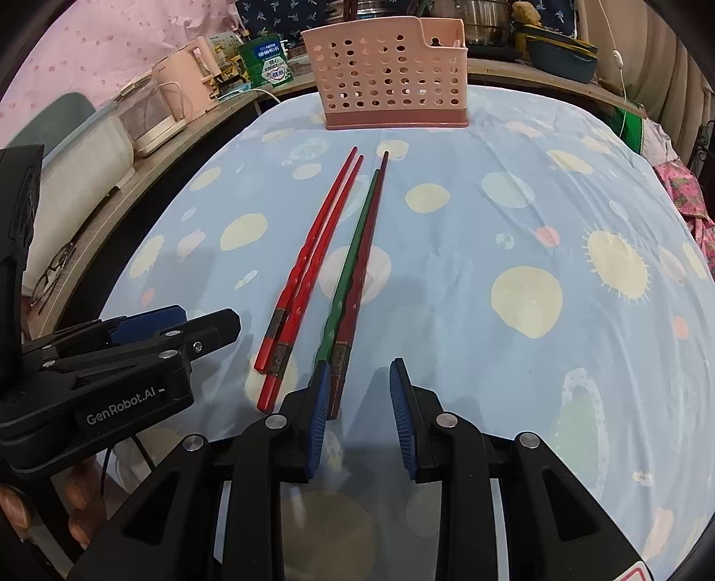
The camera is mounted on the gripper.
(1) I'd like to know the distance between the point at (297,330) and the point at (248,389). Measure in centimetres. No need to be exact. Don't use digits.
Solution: four centimetres
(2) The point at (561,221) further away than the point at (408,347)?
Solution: yep
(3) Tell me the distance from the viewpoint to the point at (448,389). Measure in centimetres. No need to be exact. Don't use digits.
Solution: twelve centimetres
